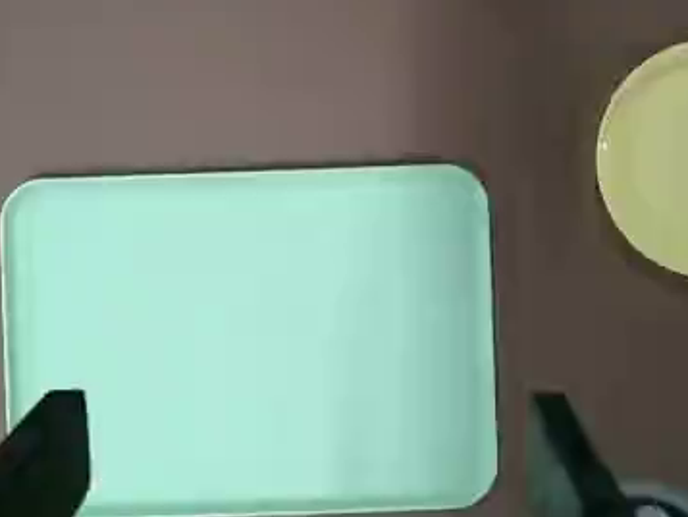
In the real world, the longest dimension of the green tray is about 15.3 inches.
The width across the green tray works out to 10.8 inches.
